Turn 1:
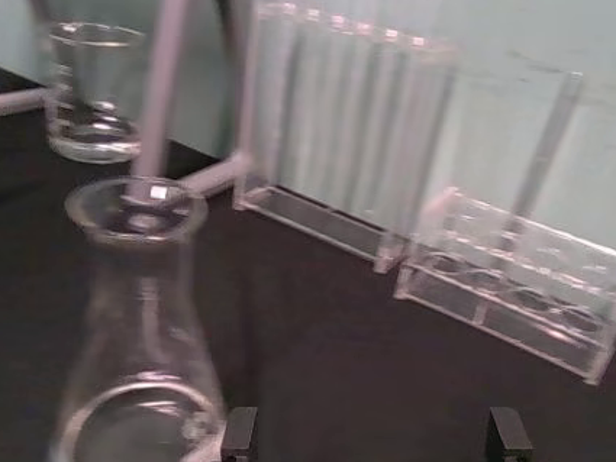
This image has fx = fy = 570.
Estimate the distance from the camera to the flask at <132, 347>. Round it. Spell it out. Twenty-two centimetres.
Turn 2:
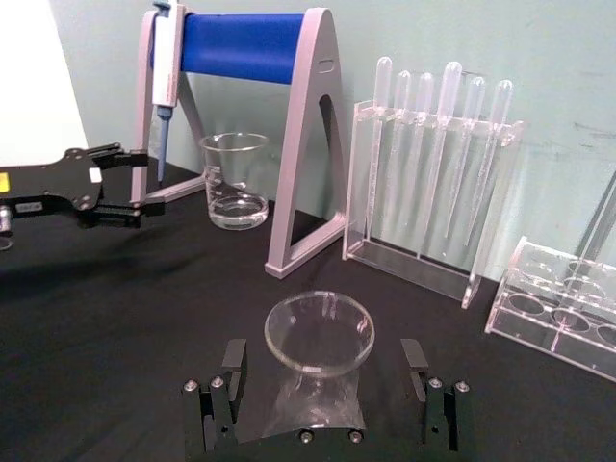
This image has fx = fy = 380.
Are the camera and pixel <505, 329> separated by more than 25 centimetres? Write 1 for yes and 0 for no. 1
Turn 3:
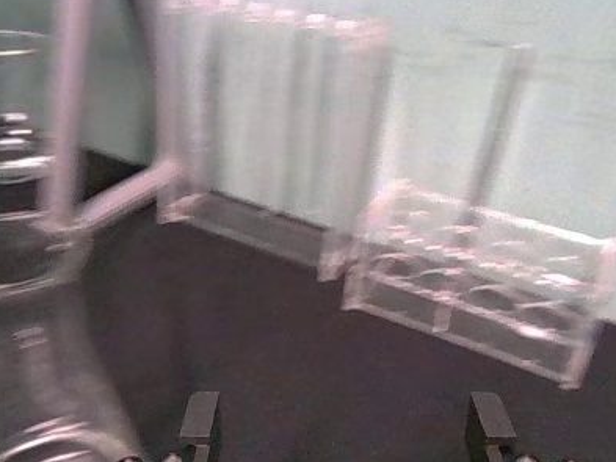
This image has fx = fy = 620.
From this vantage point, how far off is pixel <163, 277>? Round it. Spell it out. Forty-four centimetres.
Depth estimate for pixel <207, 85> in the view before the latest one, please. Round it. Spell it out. Sixty-two centimetres.
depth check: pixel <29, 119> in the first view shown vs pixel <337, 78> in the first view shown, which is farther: Pixel <29, 119> in the first view shown.
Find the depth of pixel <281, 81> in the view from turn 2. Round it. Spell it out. Thirty-nine centimetres.
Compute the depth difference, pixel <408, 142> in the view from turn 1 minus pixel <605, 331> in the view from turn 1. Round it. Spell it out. Nine centimetres.
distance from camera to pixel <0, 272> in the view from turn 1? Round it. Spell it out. Forty centimetres.
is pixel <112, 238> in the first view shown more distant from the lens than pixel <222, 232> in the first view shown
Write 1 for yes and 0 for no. 0
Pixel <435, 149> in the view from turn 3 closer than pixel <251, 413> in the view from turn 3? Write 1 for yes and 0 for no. 0
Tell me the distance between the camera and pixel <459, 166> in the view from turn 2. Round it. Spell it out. Forty centimetres.
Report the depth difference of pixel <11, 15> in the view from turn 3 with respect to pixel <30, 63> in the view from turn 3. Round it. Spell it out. Ten centimetres.
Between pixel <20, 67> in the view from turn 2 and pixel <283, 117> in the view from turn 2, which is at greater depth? Pixel <20, 67> in the view from turn 2.
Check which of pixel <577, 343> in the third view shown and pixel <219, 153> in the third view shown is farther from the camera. Pixel <219, 153> in the third view shown.
